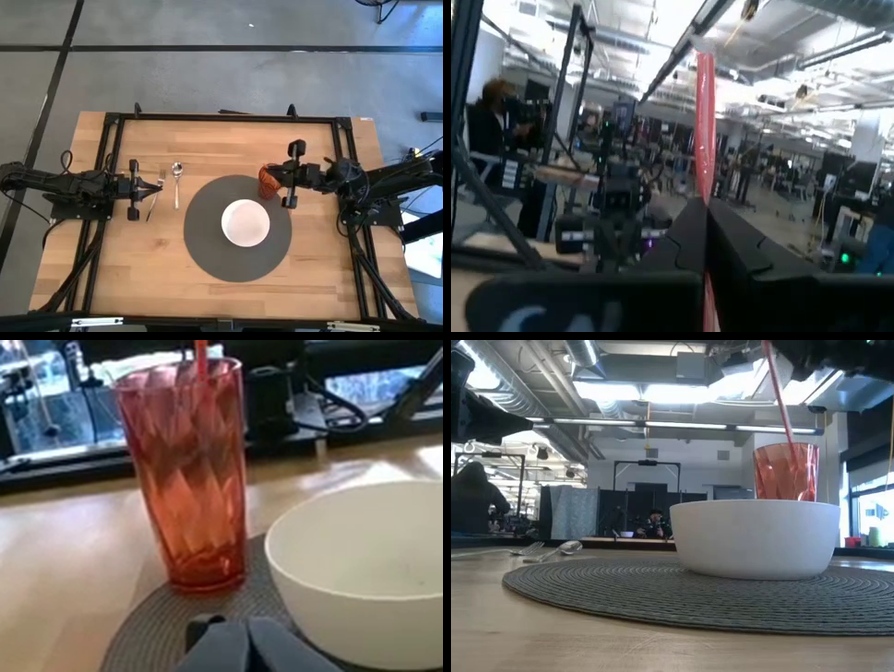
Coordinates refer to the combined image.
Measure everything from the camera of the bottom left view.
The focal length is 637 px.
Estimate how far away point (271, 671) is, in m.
0.084
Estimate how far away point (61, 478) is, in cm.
80.1
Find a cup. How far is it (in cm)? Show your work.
Position in the image: (185, 474)
Endpoints: (176, 362), (185, 591)
Span in pixels = sqrt((185 - 176)**2 + (591 - 362)**2) = 229 px
Physical span ~ 16.8 cm
Distance from the camera = focal length * physical span / span in pixels = 637 * 16.8 / 229 = 46.7 cm
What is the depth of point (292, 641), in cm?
9.3
